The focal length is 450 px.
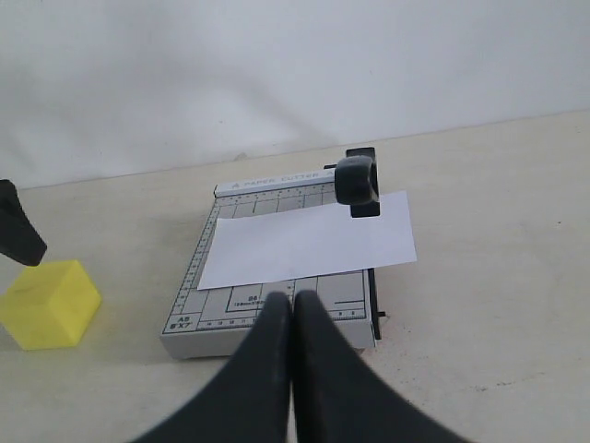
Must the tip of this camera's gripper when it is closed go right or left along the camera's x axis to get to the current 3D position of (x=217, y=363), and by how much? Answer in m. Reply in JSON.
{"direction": "left", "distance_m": 0.066}

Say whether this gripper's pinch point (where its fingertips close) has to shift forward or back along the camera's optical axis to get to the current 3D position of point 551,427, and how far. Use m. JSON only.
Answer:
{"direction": "forward", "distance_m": 0.176}

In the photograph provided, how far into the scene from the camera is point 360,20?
1.868 ft

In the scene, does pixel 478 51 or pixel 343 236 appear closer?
pixel 343 236

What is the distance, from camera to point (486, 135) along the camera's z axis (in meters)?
0.61

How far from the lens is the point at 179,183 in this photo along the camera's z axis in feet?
2.29

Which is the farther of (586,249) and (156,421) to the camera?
(586,249)

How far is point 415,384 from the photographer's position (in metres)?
0.34

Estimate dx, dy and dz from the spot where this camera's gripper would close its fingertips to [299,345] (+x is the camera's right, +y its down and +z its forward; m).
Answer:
(0.002, -0.002, -0.027)

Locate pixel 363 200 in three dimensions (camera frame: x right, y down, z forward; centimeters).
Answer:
(3.4, 0.0, 22.3)

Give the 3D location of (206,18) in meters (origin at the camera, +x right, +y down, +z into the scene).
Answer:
(-0.111, -0.234, 0.586)

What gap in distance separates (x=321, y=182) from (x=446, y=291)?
0.625ft

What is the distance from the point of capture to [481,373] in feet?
1.11

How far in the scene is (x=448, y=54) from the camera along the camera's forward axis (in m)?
0.59

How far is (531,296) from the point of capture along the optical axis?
0.38 metres

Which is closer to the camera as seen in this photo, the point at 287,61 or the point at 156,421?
the point at 156,421

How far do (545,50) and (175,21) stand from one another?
0.47 m

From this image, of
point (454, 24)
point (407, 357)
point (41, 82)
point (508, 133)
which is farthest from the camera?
point (41, 82)

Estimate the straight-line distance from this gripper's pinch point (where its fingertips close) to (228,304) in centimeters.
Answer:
29.2

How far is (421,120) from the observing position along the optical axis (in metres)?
0.65

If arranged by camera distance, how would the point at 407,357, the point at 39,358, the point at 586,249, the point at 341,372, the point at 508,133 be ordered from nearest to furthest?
the point at 341,372
the point at 407,357
the point at 586,249
the point at 39,358
the point at 508,133

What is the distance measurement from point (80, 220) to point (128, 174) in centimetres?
11.9

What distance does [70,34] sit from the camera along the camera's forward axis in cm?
61.9

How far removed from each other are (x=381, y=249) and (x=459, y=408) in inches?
5.60

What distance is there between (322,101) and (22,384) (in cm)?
47.9

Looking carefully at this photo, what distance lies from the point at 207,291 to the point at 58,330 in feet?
0.51

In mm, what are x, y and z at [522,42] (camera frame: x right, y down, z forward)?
(284, -197, 570)
